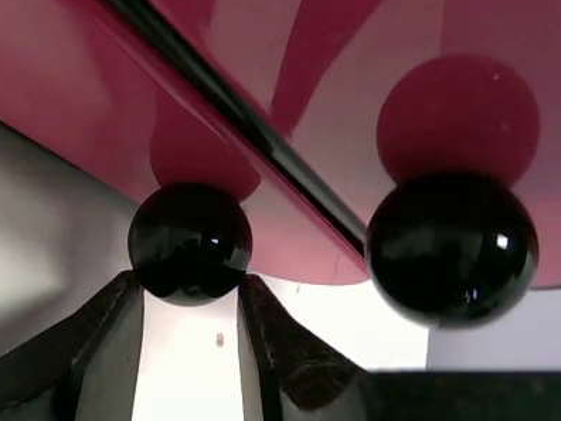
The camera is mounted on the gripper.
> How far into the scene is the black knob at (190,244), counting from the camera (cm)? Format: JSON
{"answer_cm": 12.9}
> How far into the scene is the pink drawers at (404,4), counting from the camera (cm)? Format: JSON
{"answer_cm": 7.3}
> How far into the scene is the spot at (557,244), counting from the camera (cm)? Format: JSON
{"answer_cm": 14.6}
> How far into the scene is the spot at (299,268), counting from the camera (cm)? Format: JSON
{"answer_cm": 19.9}
